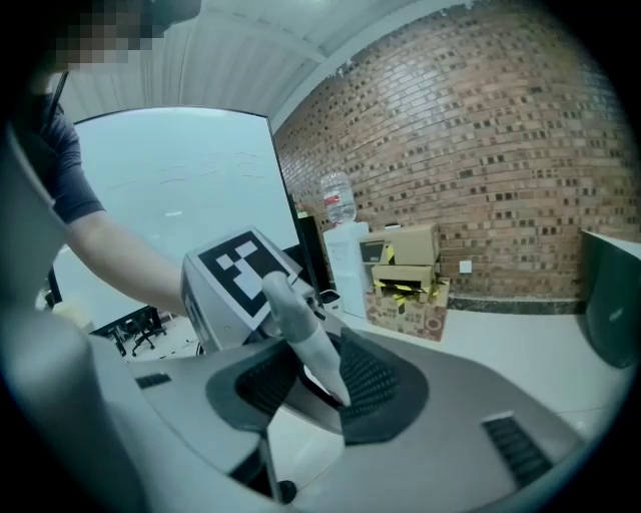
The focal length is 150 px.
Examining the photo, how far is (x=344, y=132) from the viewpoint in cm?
118.4

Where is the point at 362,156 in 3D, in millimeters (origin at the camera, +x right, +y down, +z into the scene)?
(364, -853, 1167)

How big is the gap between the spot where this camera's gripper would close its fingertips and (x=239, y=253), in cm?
7.6

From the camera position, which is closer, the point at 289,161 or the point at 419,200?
the point at 419,200

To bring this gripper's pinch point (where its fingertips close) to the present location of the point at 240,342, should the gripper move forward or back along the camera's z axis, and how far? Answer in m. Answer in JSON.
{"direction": "back", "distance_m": 0.029}

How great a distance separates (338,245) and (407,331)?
84.2 centimetres

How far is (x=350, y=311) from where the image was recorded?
1.35 meters

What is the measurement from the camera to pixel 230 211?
2.010ft

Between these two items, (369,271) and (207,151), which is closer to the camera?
(207,151)

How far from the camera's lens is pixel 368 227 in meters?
1.26

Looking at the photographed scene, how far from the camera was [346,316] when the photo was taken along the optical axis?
1376 mm

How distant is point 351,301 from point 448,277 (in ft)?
2.75

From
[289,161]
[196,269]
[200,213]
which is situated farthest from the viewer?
[289,161]

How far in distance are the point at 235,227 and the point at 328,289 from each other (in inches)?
60.54

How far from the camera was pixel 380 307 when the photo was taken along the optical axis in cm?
105.5

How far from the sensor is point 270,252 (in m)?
0.13

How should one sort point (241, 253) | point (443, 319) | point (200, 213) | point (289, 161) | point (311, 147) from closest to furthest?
point (241, 253) < point (200, 213) < point (443, 319) < point (311, 147) < point (289, 161)

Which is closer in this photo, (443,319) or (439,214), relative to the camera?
(443,319)

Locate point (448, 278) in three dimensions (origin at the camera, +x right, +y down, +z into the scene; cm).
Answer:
(99.2, 19.0, 95.8)

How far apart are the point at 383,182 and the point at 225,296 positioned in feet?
4.41

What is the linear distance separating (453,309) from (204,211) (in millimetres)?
1771

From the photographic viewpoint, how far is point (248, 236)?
0.398 ft

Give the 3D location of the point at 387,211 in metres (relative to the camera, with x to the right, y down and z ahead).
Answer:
(0.564, -0.355, 1.193)

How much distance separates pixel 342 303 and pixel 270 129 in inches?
57.83

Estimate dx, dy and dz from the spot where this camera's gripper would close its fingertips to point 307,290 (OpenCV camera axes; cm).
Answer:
(-0.4, -2.1, 2.2)

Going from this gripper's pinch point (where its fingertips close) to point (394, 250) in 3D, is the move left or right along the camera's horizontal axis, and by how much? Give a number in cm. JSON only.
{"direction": "right", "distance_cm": 49.2}

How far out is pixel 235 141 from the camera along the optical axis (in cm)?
61.3
